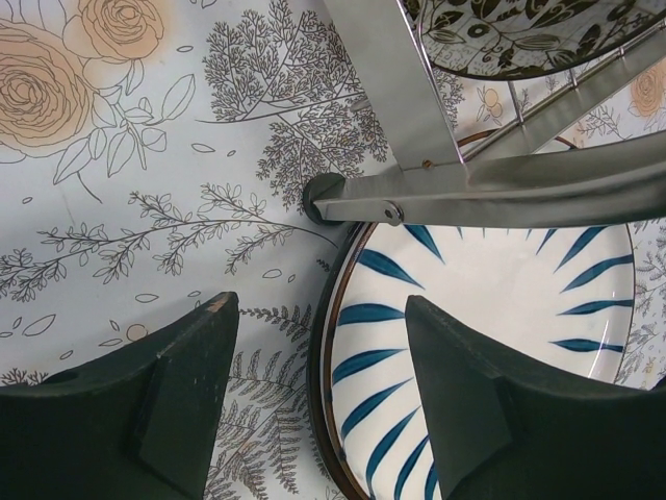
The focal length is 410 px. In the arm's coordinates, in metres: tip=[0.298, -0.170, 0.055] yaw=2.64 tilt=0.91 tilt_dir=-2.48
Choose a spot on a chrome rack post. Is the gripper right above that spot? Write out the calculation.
Chrome rack post: pixel (605, 184)
Where the gripper would land: (284, 288)
Offset right in the picture ≈ 0.007 m
Offset up in the picture ≈ 0.036 m
Picture right, in the arm's axes = (cos(yaw), sin(yaw)) = (cos(2.64), sin(2.64)) = (-0.877, 0.481)
Picture up, in the arm's axes = (-sin(yaw), cos(yaw)) = (-0.481, -0.877)
Move = offset right * picture right + offset up * picture up = 0.007 * (-0.877, 0.481) + 0.036 * (-0.481, -0.877) = (-0.023, -0.028) m
Goal = tip + move = (0.298, -0.170) + (-0.023, -0.028) = (0.275, -0.198) m
Length of the move = sqrt((-0.023)^2 + (-0.028)^2) = 0.036 m
Lined up (within 0.02 m)? 0.036 >= 0.02, so no
